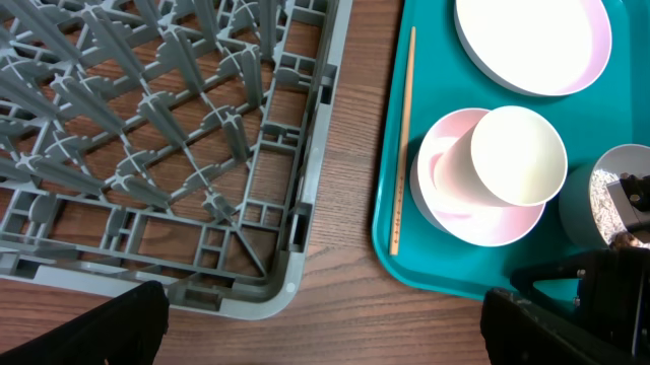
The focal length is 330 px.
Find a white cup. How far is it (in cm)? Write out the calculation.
Pixel: (502, 167)
Edges: (500, 107), (500, 206)
Size in pixels = 206 - 107 = 99 px
True size ≈ 7.2 cm
Depth = focal length × true size / size in pixels = 330 × 7.2 / 99 = 24.0 cm
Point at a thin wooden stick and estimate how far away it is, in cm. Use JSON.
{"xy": [400, 181], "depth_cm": 31.0}
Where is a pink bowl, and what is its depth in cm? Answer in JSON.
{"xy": [489, 226], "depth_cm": 28.3}
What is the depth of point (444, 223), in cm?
26.7
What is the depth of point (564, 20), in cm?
37.6
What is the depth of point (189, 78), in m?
0.27
